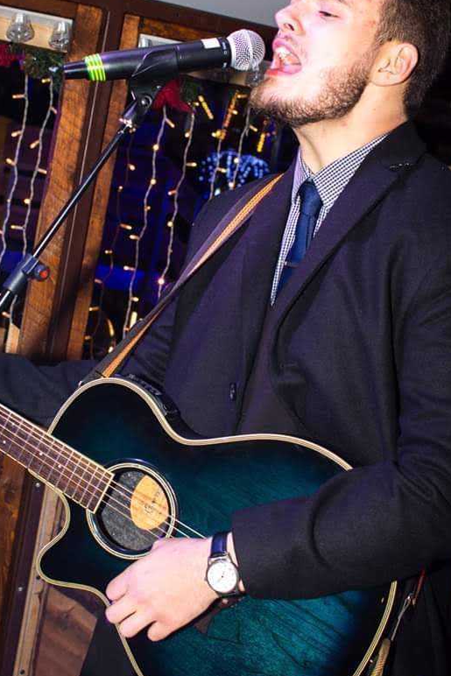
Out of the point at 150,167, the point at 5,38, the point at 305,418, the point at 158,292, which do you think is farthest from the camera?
the point at 150,167

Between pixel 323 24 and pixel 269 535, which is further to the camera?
pixel 323 24

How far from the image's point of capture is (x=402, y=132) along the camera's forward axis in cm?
202

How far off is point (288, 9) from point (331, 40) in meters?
0.18

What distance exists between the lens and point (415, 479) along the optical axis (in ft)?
5.11

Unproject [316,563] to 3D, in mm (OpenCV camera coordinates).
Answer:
(166, 412, 1564)

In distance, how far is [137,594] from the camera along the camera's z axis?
5.50 ft

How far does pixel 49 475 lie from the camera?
206 cm

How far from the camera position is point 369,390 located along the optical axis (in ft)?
5.79

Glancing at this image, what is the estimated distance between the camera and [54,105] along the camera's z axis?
27.0ft

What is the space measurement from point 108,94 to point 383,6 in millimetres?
1734

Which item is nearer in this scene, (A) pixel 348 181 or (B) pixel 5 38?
(A) pixel 348 181

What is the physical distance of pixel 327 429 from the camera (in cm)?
181

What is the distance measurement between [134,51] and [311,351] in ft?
2.55

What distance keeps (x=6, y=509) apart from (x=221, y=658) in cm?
197

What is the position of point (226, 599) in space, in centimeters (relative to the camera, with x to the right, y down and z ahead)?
(0, 53, 173)

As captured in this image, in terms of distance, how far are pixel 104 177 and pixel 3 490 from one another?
1440 mm

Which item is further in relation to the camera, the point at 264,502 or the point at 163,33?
the point at 163,33

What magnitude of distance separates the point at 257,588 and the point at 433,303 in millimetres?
641

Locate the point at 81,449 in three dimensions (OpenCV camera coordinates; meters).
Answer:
(-0.35, 0.27, 2.03)

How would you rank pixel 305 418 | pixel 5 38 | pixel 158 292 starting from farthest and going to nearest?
1. pixel 158 292
2. pixel 5 38
3. pixel 305 418

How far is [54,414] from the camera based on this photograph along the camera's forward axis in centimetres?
233

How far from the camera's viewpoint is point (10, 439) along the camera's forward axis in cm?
211
